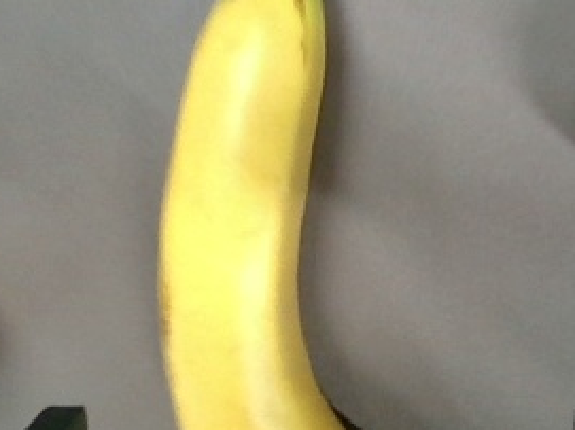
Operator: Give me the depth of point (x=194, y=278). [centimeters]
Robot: 22.4 cm.
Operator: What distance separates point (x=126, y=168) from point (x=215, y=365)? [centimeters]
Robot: About 7.1 cm.
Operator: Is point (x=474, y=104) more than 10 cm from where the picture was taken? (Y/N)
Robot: Y.
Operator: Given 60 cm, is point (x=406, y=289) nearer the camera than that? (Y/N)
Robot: Y.
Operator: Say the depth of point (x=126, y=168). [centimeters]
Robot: Around 26.1 cm.
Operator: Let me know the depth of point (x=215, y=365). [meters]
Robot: It's 0.228 m away.
